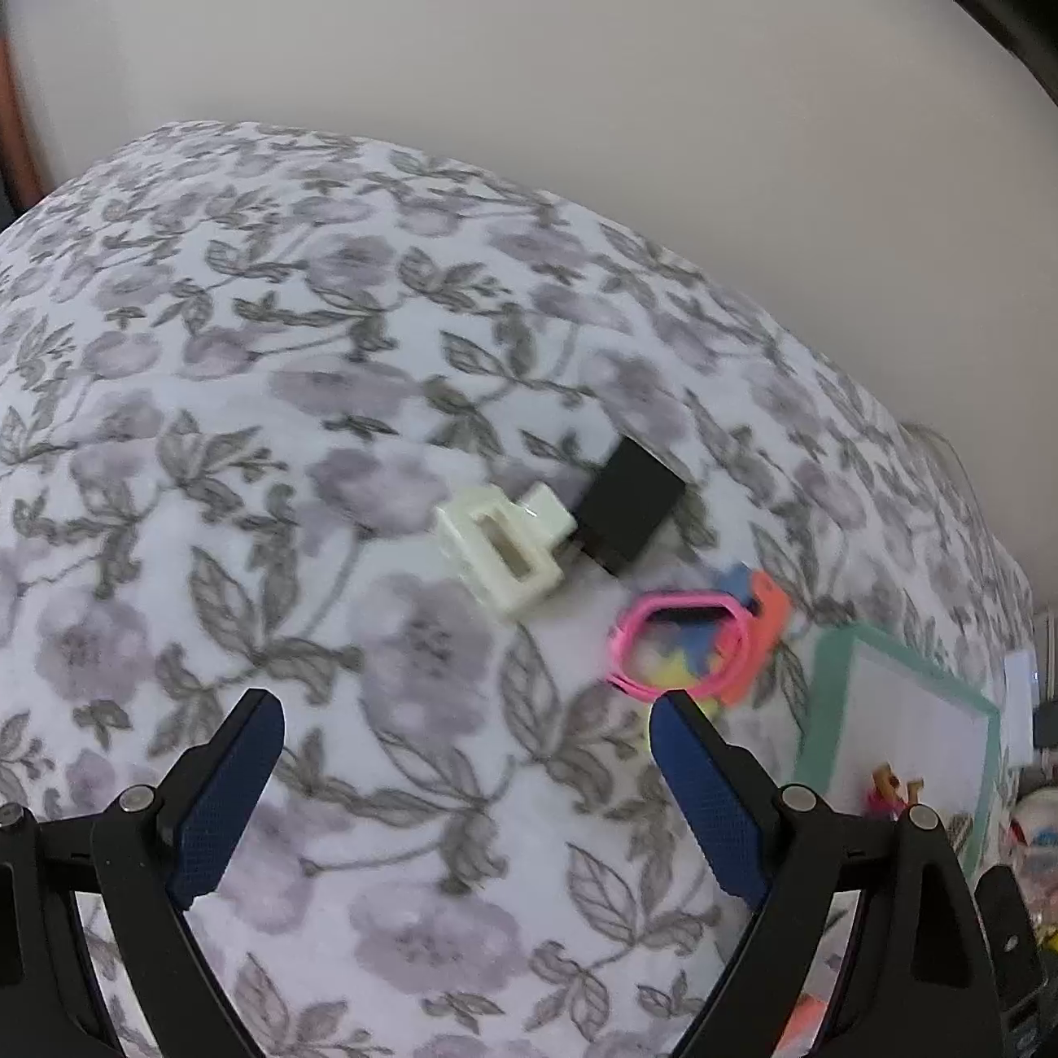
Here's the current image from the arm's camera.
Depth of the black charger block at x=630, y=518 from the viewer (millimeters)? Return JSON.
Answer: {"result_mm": 213}
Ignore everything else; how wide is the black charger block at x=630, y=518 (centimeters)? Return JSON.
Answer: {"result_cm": 4}
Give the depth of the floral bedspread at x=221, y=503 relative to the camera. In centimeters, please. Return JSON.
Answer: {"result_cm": 22}
